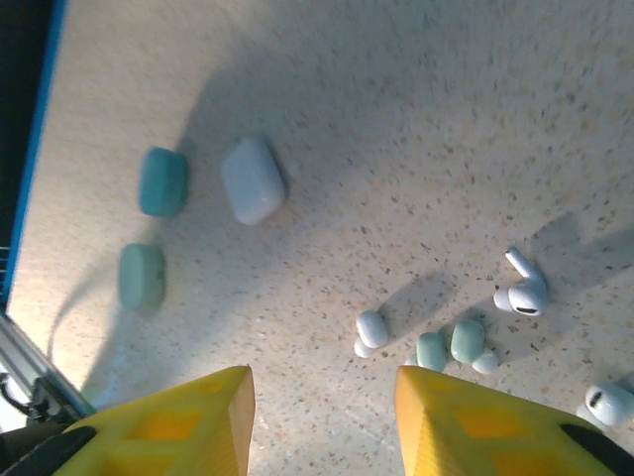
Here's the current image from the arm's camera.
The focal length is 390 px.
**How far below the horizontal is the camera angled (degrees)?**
55°

